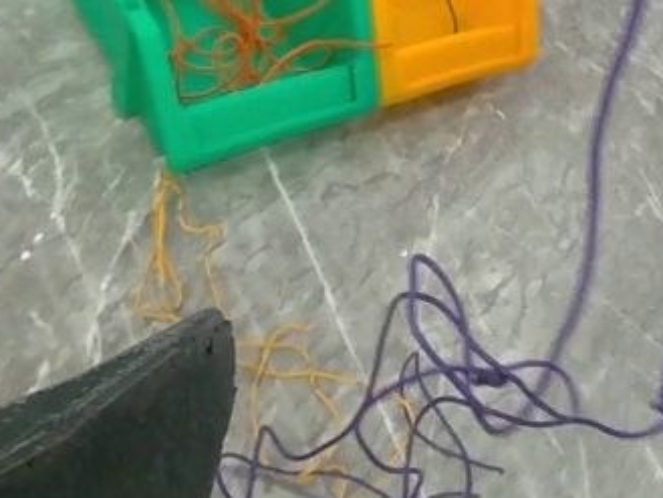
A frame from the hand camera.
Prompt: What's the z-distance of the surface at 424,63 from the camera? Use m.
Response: 0.483 metres

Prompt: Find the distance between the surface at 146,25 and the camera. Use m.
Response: 0.402 metres

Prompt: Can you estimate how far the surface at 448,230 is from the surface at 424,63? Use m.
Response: 0.094 metres

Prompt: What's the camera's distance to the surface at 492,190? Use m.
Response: 0.505 metres

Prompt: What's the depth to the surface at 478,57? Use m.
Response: 0.505 metres

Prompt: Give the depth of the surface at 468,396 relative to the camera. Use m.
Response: 0.434 metres

